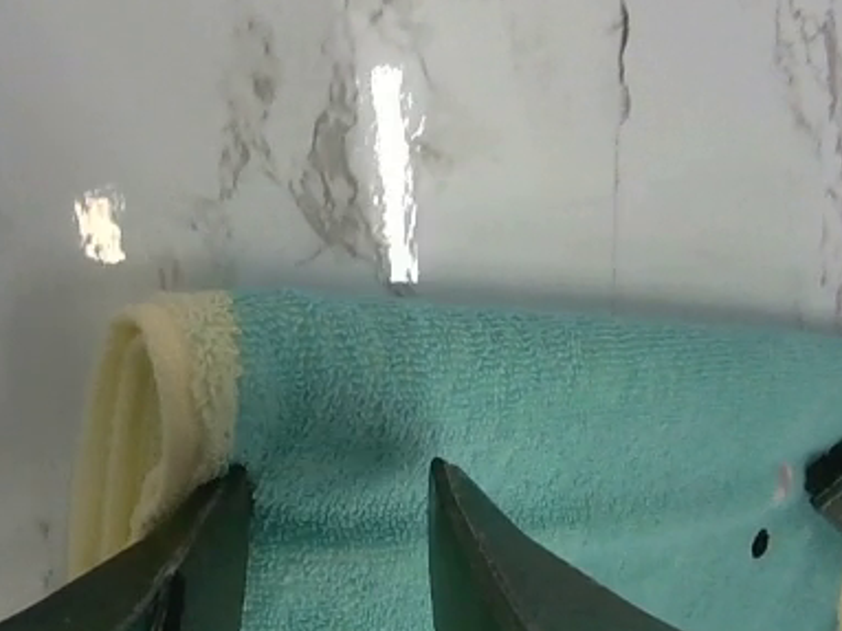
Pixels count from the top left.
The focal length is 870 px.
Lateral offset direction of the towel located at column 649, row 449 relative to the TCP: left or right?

Hmm, right.

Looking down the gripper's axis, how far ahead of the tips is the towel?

3.2 cm ahead.

